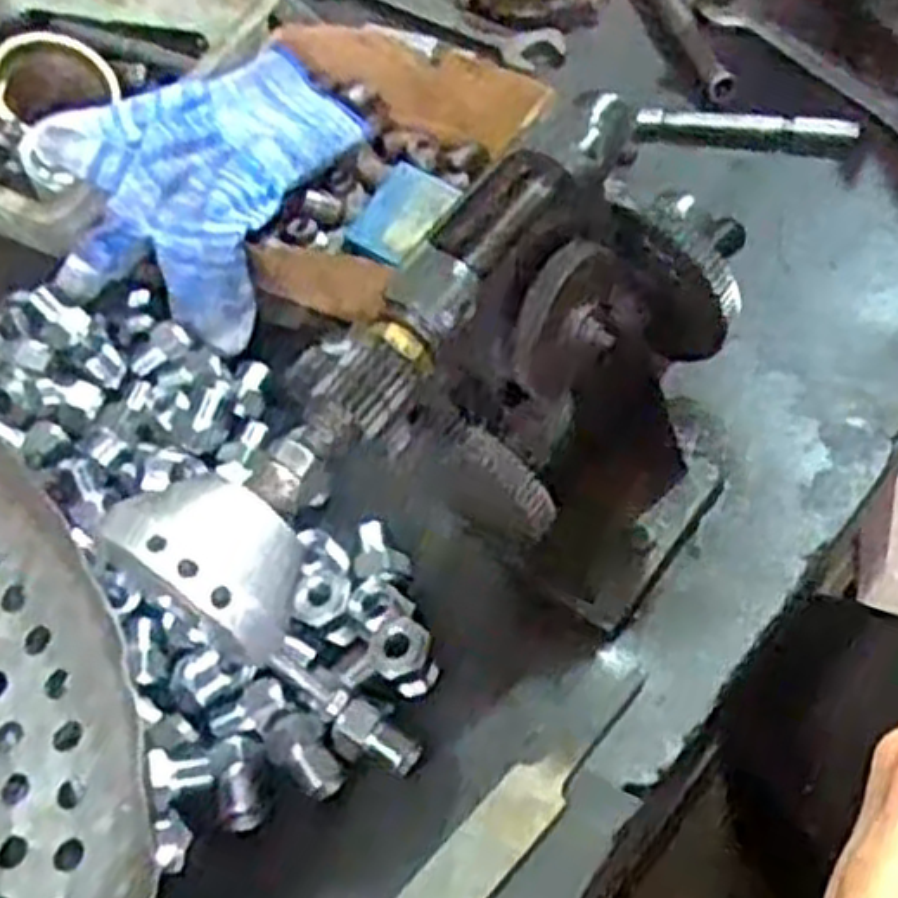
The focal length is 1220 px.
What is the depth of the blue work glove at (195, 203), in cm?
56.1
